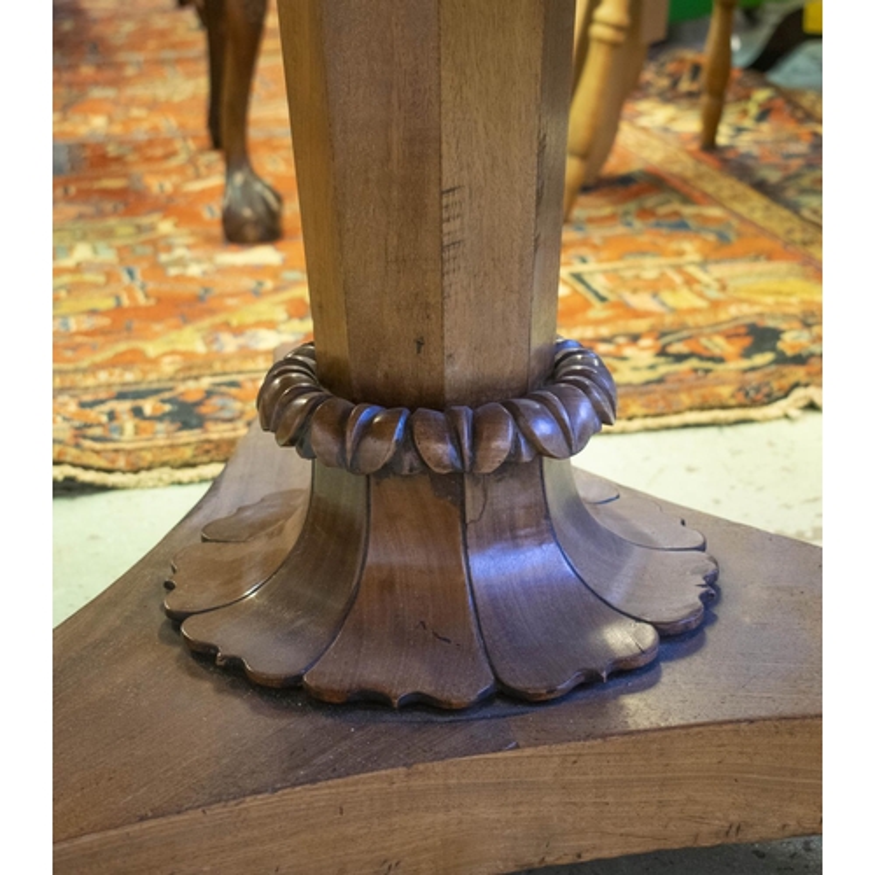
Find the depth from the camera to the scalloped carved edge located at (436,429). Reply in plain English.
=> 1.24 m or so.
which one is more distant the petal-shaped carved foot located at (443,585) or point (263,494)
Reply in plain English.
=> I think point (263,494).
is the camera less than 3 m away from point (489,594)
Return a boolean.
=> true
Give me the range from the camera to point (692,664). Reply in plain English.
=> Point (692,664) sits about 1.29 m away.
